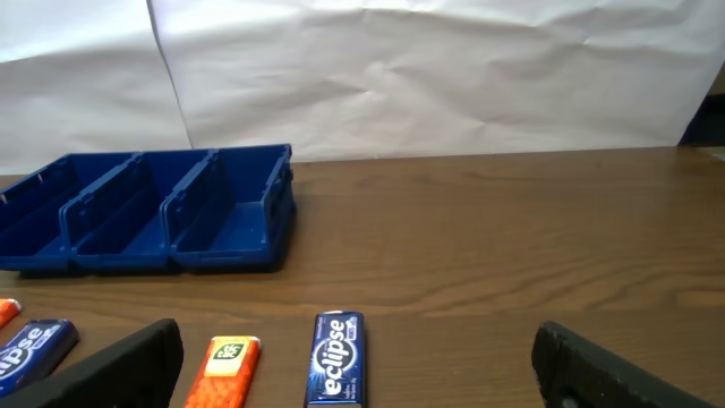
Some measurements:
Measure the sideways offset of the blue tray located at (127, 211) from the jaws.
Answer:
27.9 cm to the left or so.
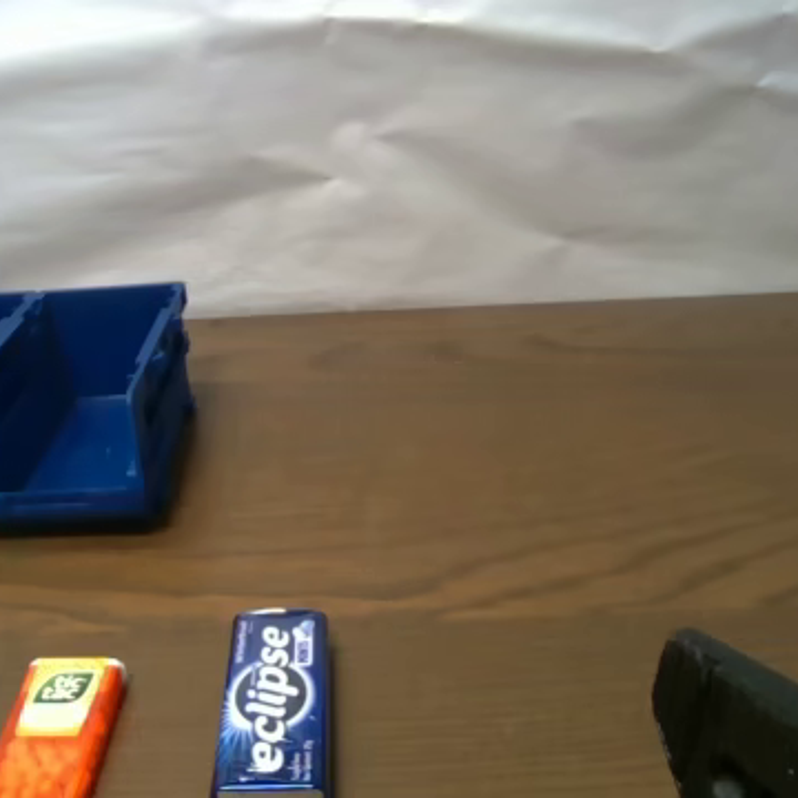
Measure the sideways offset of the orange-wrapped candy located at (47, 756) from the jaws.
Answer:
9.7 cm to the left or so.
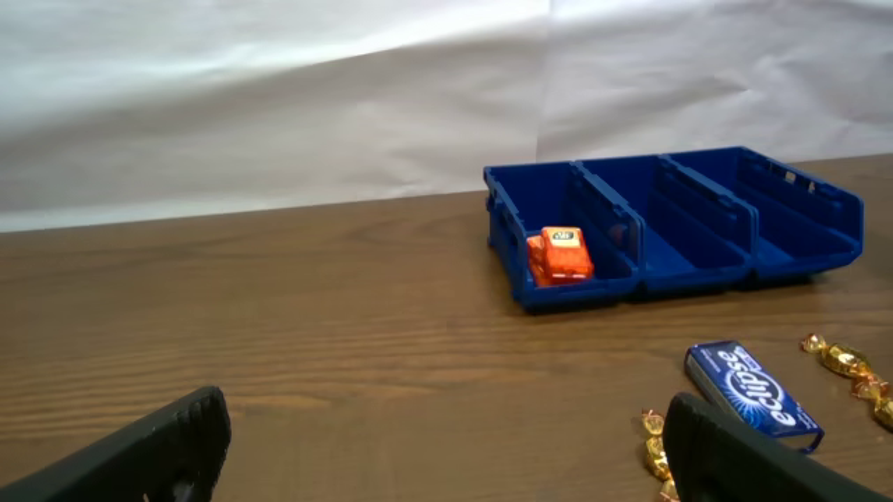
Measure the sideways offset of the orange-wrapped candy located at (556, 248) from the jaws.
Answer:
8.5 cm to the right or so.
